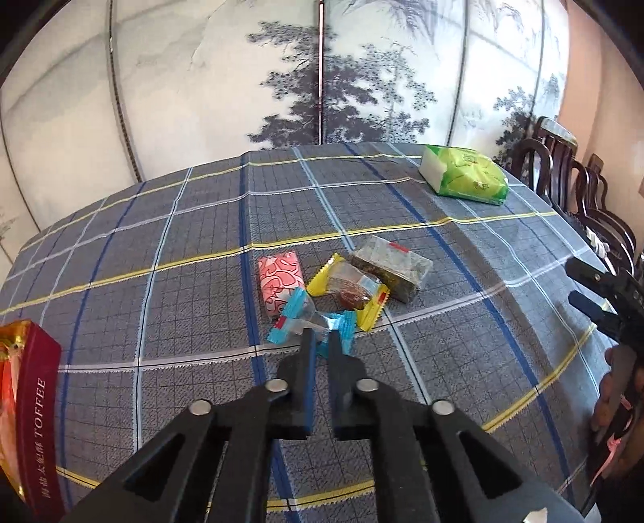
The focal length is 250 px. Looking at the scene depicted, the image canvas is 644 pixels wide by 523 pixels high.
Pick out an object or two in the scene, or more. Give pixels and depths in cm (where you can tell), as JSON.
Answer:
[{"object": "blue-wrapped candy", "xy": [312, 320], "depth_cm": 16.2}, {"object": "red toffee tin", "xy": [34, 427]}, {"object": "pink snack", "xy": [280, 277], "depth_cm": 18.4}, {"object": "green tissue pack", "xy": [463, 175], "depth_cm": 29.4}]

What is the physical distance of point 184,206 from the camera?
0.999 feet

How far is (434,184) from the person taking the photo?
1.086ft

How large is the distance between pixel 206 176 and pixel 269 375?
1.174 ft

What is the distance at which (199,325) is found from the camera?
181mm

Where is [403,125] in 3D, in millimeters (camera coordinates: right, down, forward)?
(247, -444, 618)

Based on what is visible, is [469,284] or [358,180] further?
[358,180]

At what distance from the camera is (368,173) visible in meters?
0.363

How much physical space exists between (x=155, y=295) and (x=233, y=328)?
0.094 metres

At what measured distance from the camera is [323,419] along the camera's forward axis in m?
0.137

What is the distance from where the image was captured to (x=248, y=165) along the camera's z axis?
375 mm

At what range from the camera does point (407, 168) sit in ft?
1.265

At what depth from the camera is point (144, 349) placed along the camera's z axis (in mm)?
161

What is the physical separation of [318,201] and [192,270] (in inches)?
6.73

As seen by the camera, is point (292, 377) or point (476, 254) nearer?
point (292, 377)

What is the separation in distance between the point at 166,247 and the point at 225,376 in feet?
0.578

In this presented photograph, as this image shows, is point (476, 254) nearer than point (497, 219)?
Yes

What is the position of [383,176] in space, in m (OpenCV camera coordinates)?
(0.098, -0.150, 0.356)
